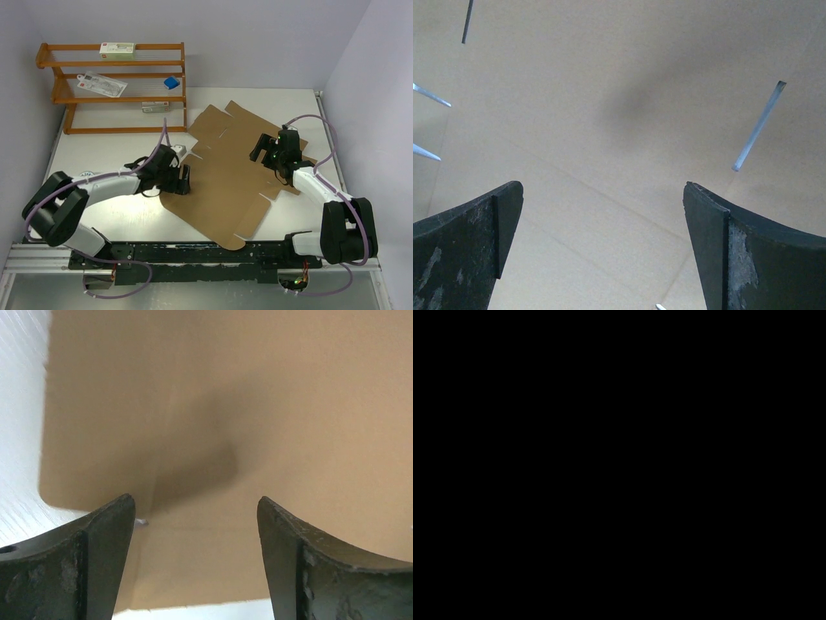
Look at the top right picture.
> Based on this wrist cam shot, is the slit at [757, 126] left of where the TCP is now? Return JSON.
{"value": false}
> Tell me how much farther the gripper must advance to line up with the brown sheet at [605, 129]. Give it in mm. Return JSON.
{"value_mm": 70}
